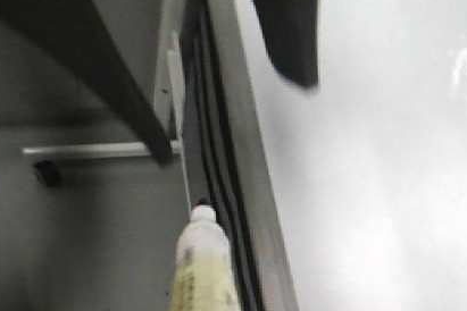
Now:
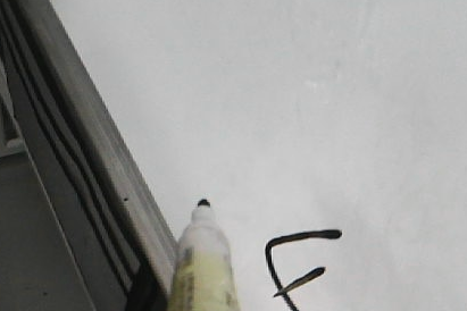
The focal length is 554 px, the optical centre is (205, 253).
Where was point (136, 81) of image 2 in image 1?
[323, 197]
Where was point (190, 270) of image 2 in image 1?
moved
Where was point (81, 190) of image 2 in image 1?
hidden
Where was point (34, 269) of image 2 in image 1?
[163, 268]
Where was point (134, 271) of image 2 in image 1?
out of view
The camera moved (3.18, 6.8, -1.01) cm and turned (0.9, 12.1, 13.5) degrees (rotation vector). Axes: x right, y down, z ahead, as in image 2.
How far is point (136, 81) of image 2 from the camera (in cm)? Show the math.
In image 1: (323, 197)
Lens distortion: small
Corrected for the turn = (323, 197) rotated by (-0.9, -12.1, -13.5) degrees = (190, 195)
Shift in y = 195 − 81 = 114 px
Pixels from centre = 195 − 253 = -58 px
Depth = (focal length × move down − pixels from centre × move ahead) / shift = (554 × 6.8 − (-58) × (-1.01)) / 114 = (3767.2 − 58.58) / 114 = 3708.62 / 114 = 32.5 cm
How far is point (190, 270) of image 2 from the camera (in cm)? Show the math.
In image 1: it moved, so can't triangulate
Depth ≈ 14.0 cm
